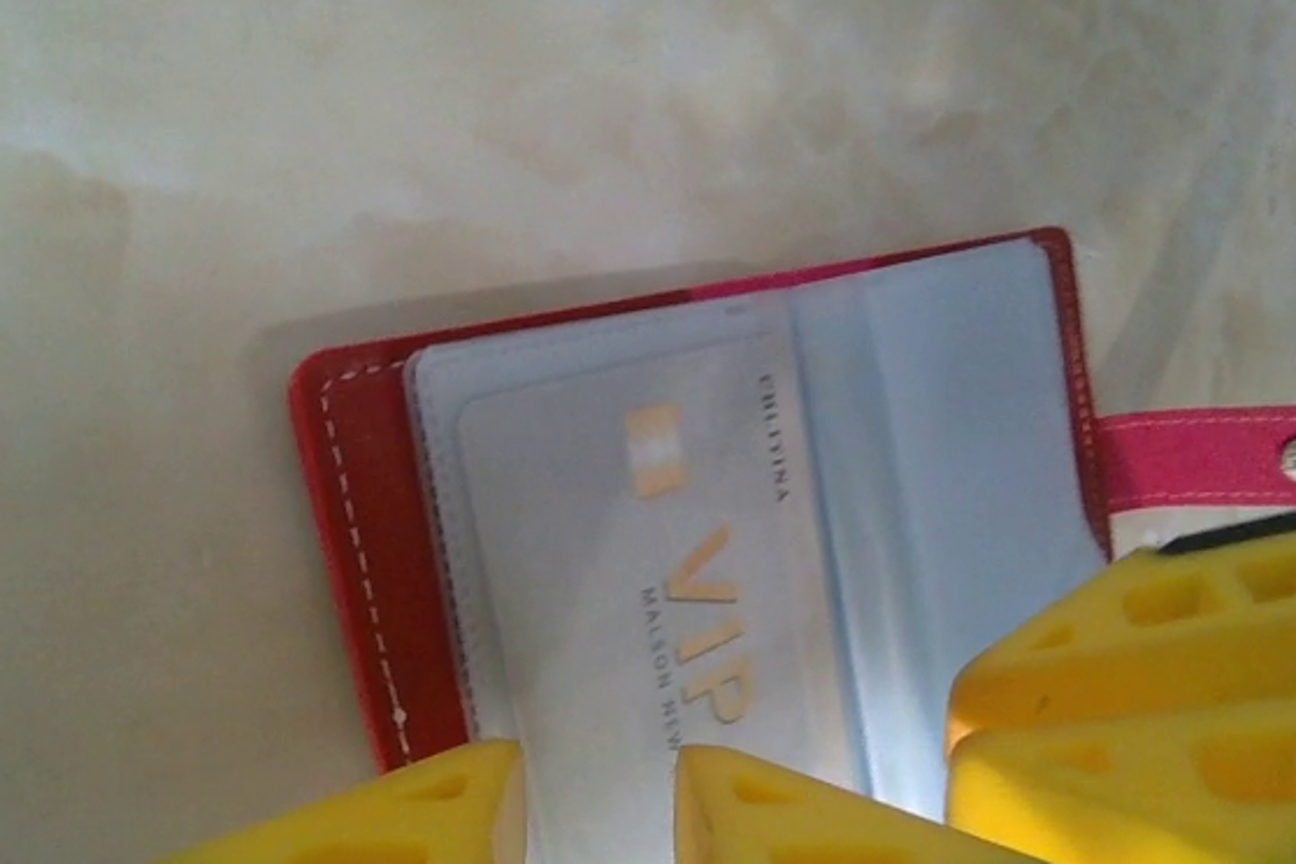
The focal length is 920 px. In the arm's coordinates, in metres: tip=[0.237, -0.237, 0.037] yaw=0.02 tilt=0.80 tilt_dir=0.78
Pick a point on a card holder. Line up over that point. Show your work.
Card holder: at (354, 519)
Where the gripper would land: (521, 757)
Gap right in the picture ≈ -0.019 m
Gap up in the picture ≈ 0.027 m
Picture right, in the arm's axes = (cos(yaw), sin(yaw)) = (cos(0.02), sin(0.02)) = (1.000, 0.020)
Picture up, in the arm's axes = (-sin(yaw), cos(yaw)) = (-0.020, 1.000)
Move = gap right × picture right + gap up × picture up = -0.019 × (1.000, 0.020) + 0.027 × (-0.020, 1.000) = (-0.020, 0.027) m
Goal = tip + move = (0.237, -0.237) + (-0.020, 0.027) = (0.217, -0.210) m
Distance to move = √((-0.020)² + 0.027²) = 0.034 m
Lined up before moving (within 0.02 m)? 0.034 ≥ 0.02, so no
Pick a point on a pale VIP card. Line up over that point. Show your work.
Pale VIP card: at (632, 588)
Where the gripper would land: (521, 757)
Gap right in the picture ≈ 0.016 m
Gap up in the picture ≈ 0.019 m
Picture right, in the arm's axes = (cos(yaw), sin(yaw)) = (cos(0.02), sin(0.02)) = (1.000, 0.020)
Picture up, in the arm's axes = (-sin(yaw), cos(yaw)) = (-0.020, 1.000)
Move = gap right × picture right + gap up × picture up = 0.016 × (1.000, 0.020) + 0.019 × (-0.020, 1.000) = (0.016, 0.019) m
Goal = tip + move = (0.237, -0.237) + (0.016, 0.019) = (0.253, -0.218) m
Distance to move = √(0.016² + 0.019²) = 0.025 m
Lined up before moving (within 0.02 m)? 0.025 ≥ 0.02, so no
